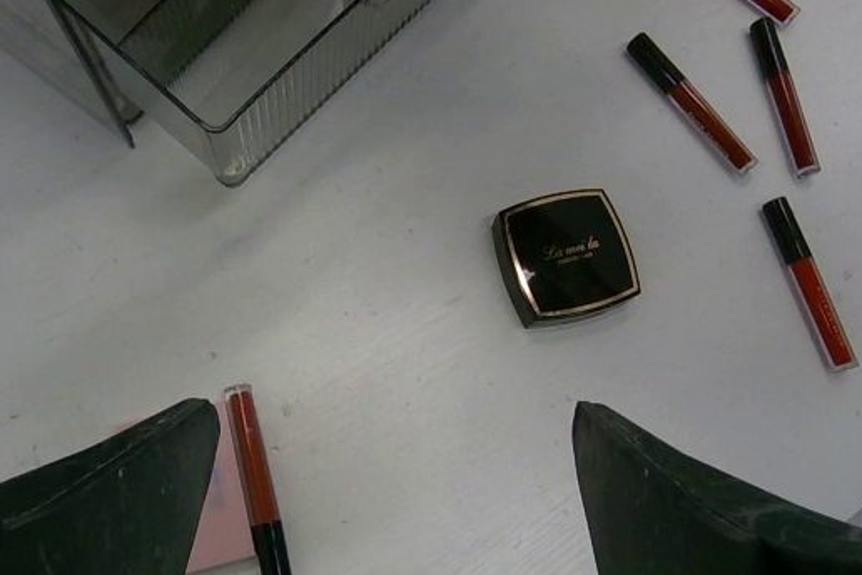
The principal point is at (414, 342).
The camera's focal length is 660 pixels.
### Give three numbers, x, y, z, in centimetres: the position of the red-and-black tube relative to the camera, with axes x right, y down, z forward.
[-7.2, 7.1, 30.2]

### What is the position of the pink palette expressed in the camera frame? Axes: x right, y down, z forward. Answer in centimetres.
[-8.9, 8.2, 30.0]

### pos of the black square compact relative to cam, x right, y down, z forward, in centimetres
[7.8, -4.7, 34.0]

